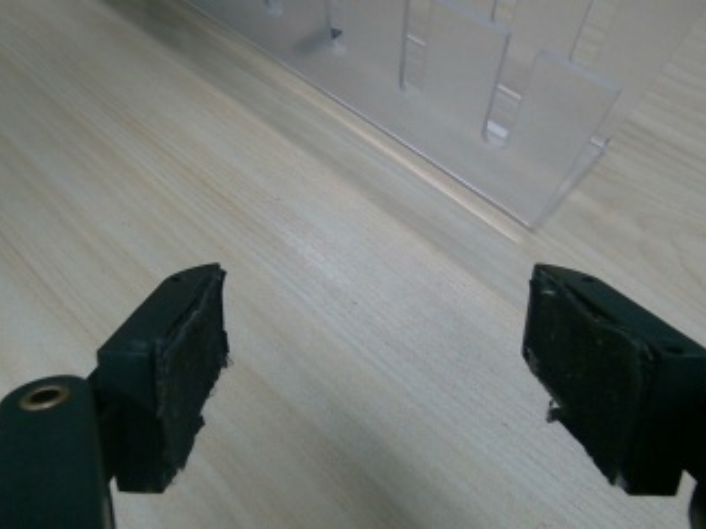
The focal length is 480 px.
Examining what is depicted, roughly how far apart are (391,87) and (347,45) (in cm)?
2.5

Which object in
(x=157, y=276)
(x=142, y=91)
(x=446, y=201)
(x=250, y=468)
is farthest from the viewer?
(x=142, y=91)

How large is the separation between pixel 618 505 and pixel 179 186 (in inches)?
7.36

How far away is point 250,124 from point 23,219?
0.10m

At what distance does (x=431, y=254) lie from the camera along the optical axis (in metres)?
0.18

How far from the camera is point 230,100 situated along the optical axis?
0.22 m

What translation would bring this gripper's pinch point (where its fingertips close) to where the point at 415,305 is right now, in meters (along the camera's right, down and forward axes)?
(0.018, 0.008, 0.059)

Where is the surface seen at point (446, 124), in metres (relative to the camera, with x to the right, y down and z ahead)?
(0.035, -0.053, 0.182)

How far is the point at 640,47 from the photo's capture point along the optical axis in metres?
0.18

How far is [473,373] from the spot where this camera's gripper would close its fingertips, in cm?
6.6

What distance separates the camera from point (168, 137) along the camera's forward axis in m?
0.21

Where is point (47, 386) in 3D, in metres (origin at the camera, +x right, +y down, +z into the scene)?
(-0.042, 0.017, 0.064)

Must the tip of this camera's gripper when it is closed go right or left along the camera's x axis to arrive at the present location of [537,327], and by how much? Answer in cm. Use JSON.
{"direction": "right", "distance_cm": 3.3}

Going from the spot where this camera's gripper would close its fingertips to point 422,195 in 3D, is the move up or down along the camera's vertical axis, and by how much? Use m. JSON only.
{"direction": "up", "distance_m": 0.035}

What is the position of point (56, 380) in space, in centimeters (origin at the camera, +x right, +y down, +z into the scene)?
(-4.1, 1.6, 6.5)

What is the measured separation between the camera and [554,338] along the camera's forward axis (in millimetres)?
93

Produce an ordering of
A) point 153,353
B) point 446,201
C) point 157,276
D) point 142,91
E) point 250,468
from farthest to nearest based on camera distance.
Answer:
point 142,91, point 446,201, point 157,276, point 250,468, point 153,353

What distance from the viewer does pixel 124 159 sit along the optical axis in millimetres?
198

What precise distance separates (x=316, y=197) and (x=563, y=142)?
91 mm

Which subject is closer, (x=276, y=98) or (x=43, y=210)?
(x=43, y=210)

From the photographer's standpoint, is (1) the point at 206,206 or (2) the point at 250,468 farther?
(1) the point at 206,206

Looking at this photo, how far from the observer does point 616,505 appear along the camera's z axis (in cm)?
14.2

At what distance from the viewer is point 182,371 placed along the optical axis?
7.4 centimetres

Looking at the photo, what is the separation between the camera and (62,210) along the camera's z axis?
0.18 meters

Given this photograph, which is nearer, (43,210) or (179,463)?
(179,463)

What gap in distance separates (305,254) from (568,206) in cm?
10.9

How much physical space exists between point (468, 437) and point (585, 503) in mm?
37
